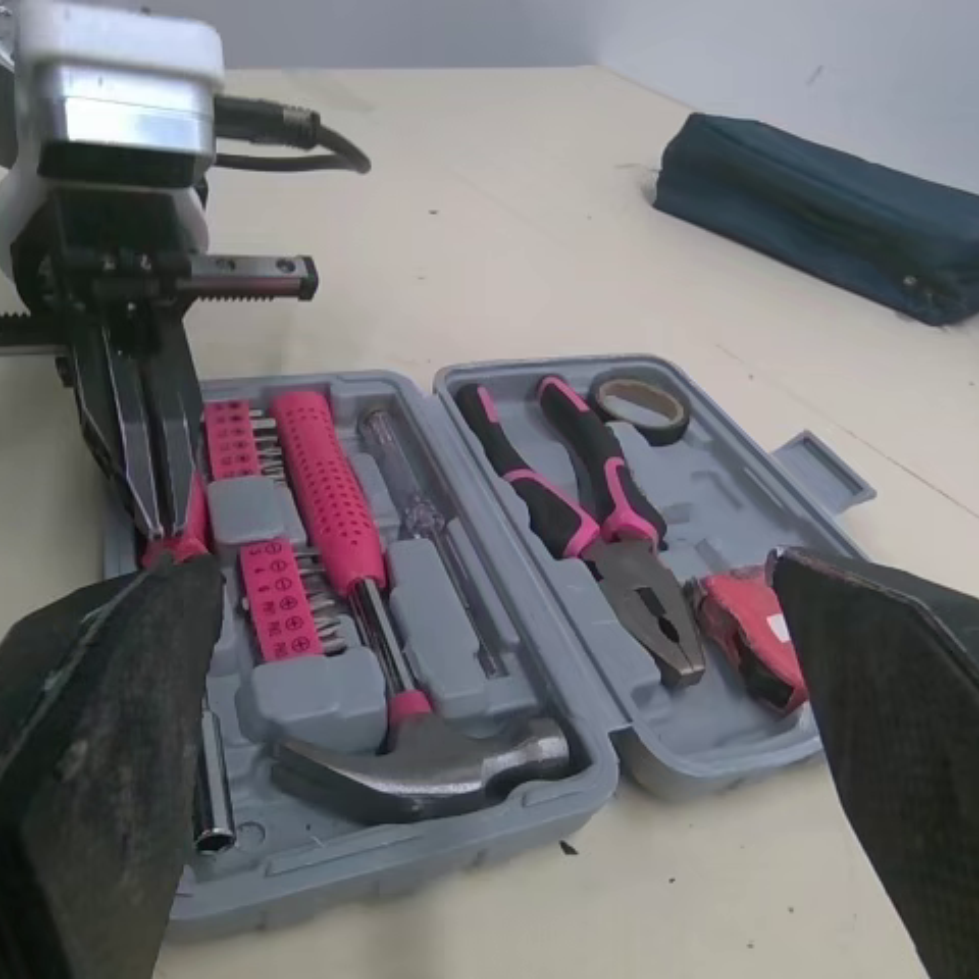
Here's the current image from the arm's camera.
Operator: Is the pixel column number of the grey tool case at 733,500 lower than that of the image's centre column?
Robot: no
Operator: If the image were rotated 180 degrees, which side would the pink handle be on, right or left?
Robot: right
